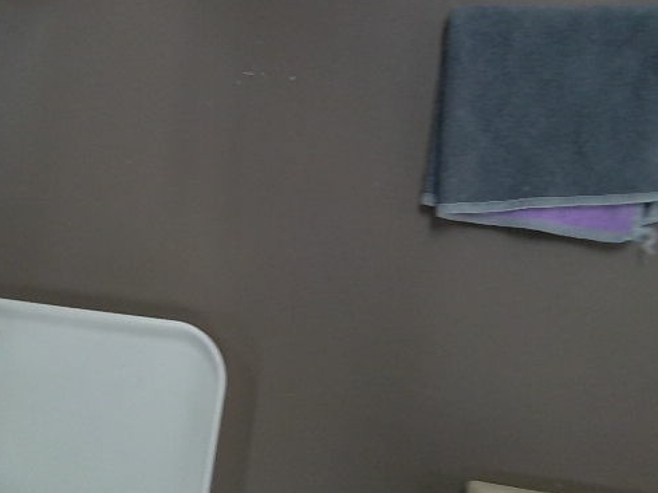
<question>Tell me the distance from the viewpoint to point <278, 97>. In centimetres, please.</question>
<answer>Approx. 38.1 centimetres.</answer>
<question>Depth of point <417, 286> from the viewer? In centimetres, please.</question>
<answer>Approx. 35.4 centimetres.</answer>
<question>Please tell me whether point <563, 474> or point <235, 16> is farther from the camera.</question>
<answer>Point <235, 16>.</answer>
<question>Give me the direct distance from point <319, 256> to point <235, 16>. In centimetres, please.</question>
<answer>Approx. 16.3 centimetres.</answer>
<question>Need depth of point <379, 383> from the camera. In centimetres, please.</question>
<answer>Approx. 35.1 centimetres.</answer>
<question>i need the depth for point <531, 442>
In centimetres, please.</question>
<answer>Approx. 33.5 centimetres.</answer>
<question>Find the depth of point <319, 256>. In centimetres, please.</question>
<answer>Approx. 36.5 centimetres.</answer>
